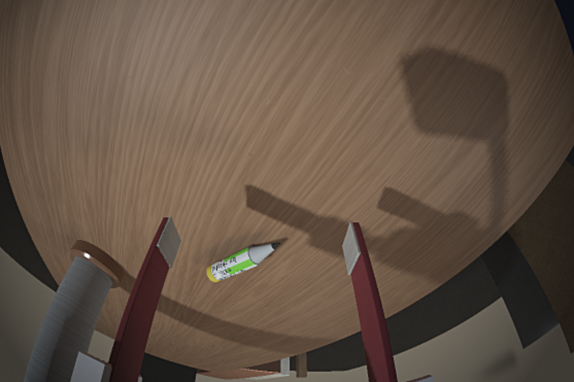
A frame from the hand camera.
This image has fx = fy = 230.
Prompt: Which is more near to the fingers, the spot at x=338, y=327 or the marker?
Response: My pick is the marker.

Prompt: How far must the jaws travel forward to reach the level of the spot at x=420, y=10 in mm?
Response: Looks like 55 mm.

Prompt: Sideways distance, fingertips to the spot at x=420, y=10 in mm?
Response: 92 mm to the right.

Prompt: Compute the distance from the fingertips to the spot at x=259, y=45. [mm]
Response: Looks like 101 mm.

